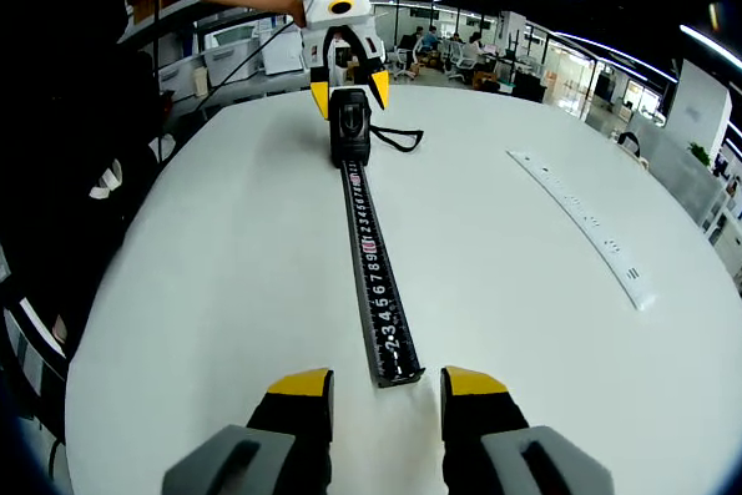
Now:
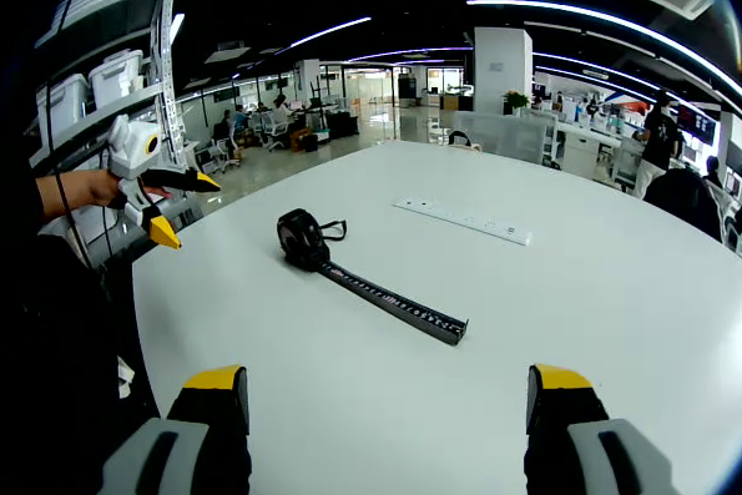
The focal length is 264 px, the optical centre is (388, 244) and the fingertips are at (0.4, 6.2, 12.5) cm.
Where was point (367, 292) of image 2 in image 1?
[356, 219]
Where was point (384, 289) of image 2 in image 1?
[378, 231]
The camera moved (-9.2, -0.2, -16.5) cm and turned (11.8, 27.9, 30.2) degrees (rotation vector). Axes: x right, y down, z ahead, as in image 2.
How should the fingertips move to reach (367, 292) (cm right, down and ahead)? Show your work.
Match in image 1: (356, 219)
Lens distortion: small
With the camera's turn undone = (356, 219) rotated by (-11.8, -27.9, -30.2) degrees = (215, 336)
Shift in x = 215 - 367 = -152 px
Pixels from centre = 215 - 388 = -173 px
Depth = (focal length * move right - pixels from centre * move ahead) / shift = (264 * (-9.2) - (-173) * (-16.5)) / (-152) = (-2428.8 - 2854.5) / (-152) = -5283.3 / (-152) = 34.8 cm
Right of the camera = (x - centre x) * depth / focal length = (367 - 388) * 34.8 / 264 = -2.8 cm
Down from the camera = (y - centre y) * depth / focal length = (292 - 244) * 34.8 / 264 = 6.3 cm
Offset = (right, down, depth) - fingertips = (-2.8, 6.3, 34.8) - (0.4, 6.2, 12.5) = (-3.2, 0.1, 22.3) cm
Would the fingertips close on that exact spot? no
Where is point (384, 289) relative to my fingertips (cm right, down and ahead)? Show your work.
Match in image 1: (378, 231)
Lens distortion: small
With the camera's turn undone = (378, 231) rotated by (-11.8, -27.9, -30.2) degrees = (250, 332)
Shift in x = 250 - 384 = -134 px
Pixels from centre = 250 - 388 = -138 px
Depth = (focal length * move right - pixels from centre * move ahead) / shift = (264 * (-9.2) - (-138) * (-16.5)) / (-134) = (-2428.8 - 2277) / (-134) = -4705.8 / (-134) = 35.1 cm
Right of the camera = (x - centre x) * depth / focal length = (384 - 388) * 35.1 / 264 = -0.5 cm
Down from the camera = (y - centre y) * depth / focal length = (289 - 244) * 35.1 / 264 = 6.0 cm
Offset = (right, down, depth) - fingertips = (-0.5, 6.0, 35.1) - (0.4, 6.2, 12.5) = (-0.9, -0.2, 22.6) cm
Would the fingertips close on that exact spot? no
